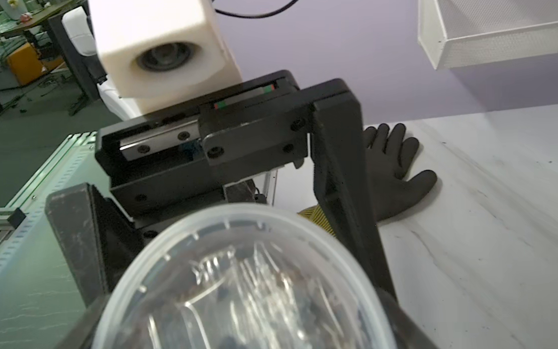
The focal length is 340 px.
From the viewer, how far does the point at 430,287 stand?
0.420m

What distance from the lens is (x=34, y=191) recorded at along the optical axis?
2.295 ft

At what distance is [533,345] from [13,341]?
610 mm

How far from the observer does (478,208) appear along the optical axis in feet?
1.561

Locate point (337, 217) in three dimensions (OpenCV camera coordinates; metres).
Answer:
(0.026, 0.017, 0.166)

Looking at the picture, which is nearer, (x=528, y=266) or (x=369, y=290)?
(x=369, y=290)

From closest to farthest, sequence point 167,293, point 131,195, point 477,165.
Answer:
point 167,293 < point 131,195 < point 477,165

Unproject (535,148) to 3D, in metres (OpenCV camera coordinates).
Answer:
(0.358, -0.040, 0.526)

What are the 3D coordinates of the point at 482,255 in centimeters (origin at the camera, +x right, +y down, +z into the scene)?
(22.7, 8.1, 43.5)

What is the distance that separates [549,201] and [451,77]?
23.3cm

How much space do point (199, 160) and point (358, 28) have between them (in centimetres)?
49.5

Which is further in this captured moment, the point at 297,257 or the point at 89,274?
the point at 89,274

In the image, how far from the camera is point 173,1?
3.09 inches

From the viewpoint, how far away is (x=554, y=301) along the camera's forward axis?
392 millimetres

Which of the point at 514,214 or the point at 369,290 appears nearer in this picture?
the point at 369,290

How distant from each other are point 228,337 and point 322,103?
9.2 centimetres

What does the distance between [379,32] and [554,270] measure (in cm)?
36.9

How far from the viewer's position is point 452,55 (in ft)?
1.438

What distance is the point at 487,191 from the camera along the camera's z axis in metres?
0.493

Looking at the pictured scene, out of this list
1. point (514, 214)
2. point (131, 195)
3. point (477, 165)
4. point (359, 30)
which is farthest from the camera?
point (359, 30)

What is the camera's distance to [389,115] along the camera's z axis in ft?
2.194

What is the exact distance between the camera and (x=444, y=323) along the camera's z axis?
39.4 cm

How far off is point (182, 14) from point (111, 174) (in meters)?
0.100
